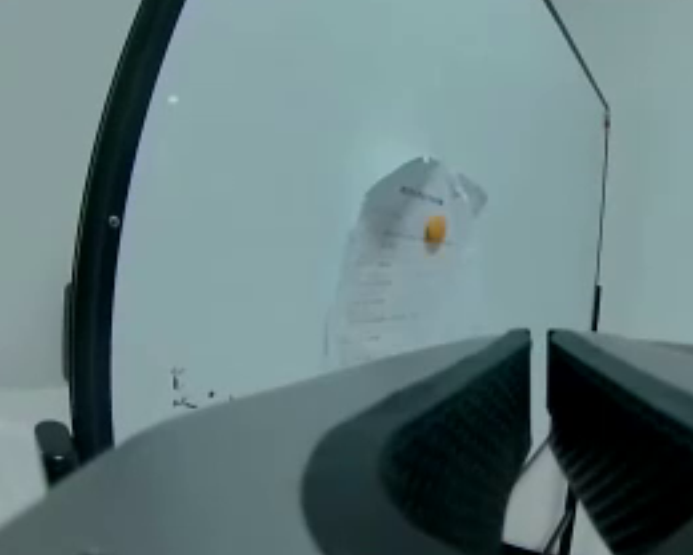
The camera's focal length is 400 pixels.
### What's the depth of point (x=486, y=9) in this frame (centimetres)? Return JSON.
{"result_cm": 39.7}

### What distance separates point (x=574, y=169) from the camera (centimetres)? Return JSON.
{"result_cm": 75.3}

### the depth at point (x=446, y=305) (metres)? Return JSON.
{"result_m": 0.448}

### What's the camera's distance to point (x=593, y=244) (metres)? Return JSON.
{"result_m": 0.973}

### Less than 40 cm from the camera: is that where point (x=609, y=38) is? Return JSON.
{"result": false}

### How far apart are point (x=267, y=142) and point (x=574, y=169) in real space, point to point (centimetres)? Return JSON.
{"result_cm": 73.3}

